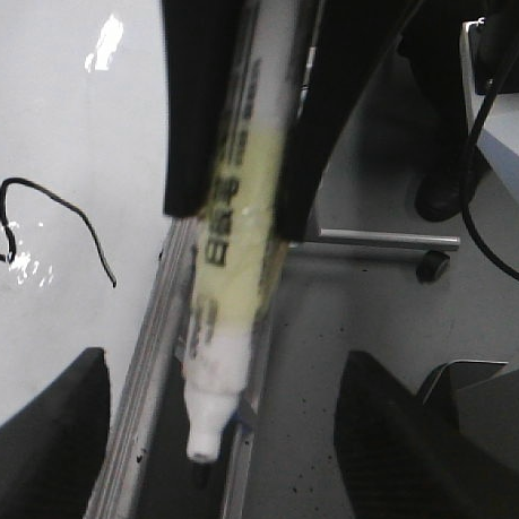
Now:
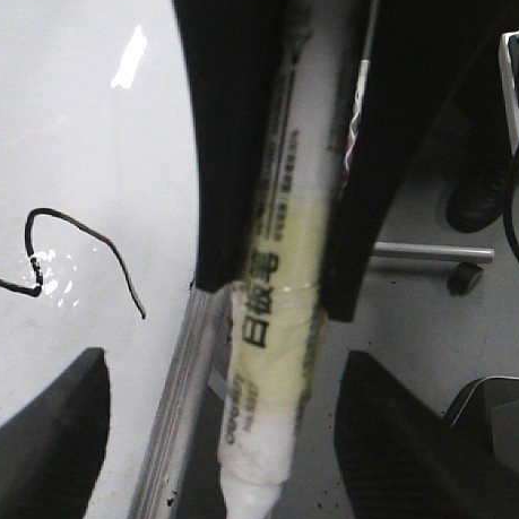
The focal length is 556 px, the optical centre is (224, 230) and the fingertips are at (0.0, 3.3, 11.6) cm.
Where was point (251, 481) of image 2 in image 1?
[211, 390]
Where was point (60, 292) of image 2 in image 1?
[33, 259]
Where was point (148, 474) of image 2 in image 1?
[119, 432]
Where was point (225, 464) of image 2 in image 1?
[188, 377]
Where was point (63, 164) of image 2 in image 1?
[37, 136]
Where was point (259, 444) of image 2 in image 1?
[218, 355]
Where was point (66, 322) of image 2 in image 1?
[39, 289]
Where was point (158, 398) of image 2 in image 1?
[129, 362]
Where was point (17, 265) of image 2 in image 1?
out of view
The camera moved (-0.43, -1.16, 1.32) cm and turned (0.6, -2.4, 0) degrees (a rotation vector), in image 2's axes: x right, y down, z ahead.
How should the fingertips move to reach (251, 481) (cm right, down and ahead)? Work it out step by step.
In image 1: (211, 390)
Lens distortion: small
Without the rotation = (211, 390) rotated by (-0.6, 2.4, 0) degrees = (234, 396)
Shift in y = 396 - 481 = -85 px
Pixels from centre = 396 - 230 = 166 px
Depth = (focal length * move down - pixels from centre * move ahead) / shift = (556 * (-1.16) - 166 * 1.32) / (-85) = (-644.96 - 219.12) / (-85) = -864.08 / (-85) = 10.2 cm
Right of the camera = (x - centre x) * depth / focal length = (251 - 224) * 10.2 / 556 = 0.5 cm
Down from the camera = (y - centre y) * depth / focal length = (481 - 230) * 10.2 / 556 = 4.6 cm
From the fingertips = (right, down, depth) - fingertips = (0.5, 4.6, 10.2) - (0.0, 3.3, 11.6) = (0.5, 1.3, -1.4) cm
Is that point where the fingertips would close? yes
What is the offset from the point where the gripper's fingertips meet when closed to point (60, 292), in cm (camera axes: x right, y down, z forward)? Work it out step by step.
In image 1: (33, 259)
Lens distortion: small
Without the rotation = (33, 259) rotated by (-0.6, 2.4, 0) degrees = (59, 264)
Shift in y = 264 - 292 = -28 px
Pixels from centre = 264 - 230 = 34 px
Depth = (focal length * move down - pixels from centre * move ahead) / shift = (556 * (-1.16) - 34 * 1.32) / (-28) = (-644.96 - 44.88) / (-28) = -689.84 / (-28) = 24.6 cm
Right of the camera = (x - centre x) * depth / focal length = (60 - 224) * 24.6 / 556 = -7.3 cm
Down from the camera = (y - centre y) * depth / focal length = (292 - 230) * 24.6 / 556 = 2.7 cm
From the fingertips = (right, down, depth) - fingertips = (-7.3, 2.7, 24.6) - (0.0, 3.3, 11.6) = (-7.3, -0.6, 13.0) cm
Is that point where the fingertips would close? no
